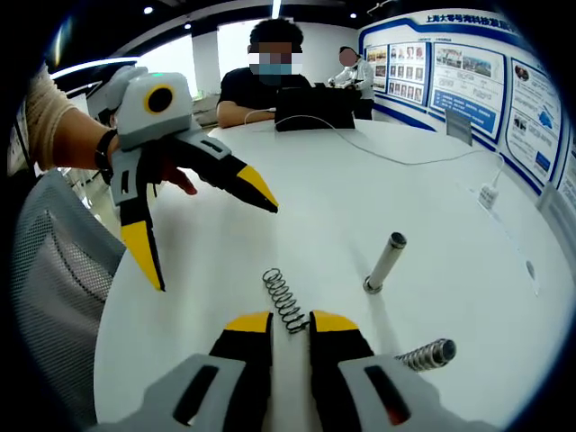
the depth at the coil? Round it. 14 cm
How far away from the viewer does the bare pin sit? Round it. 11 cm
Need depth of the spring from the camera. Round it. 6 cm
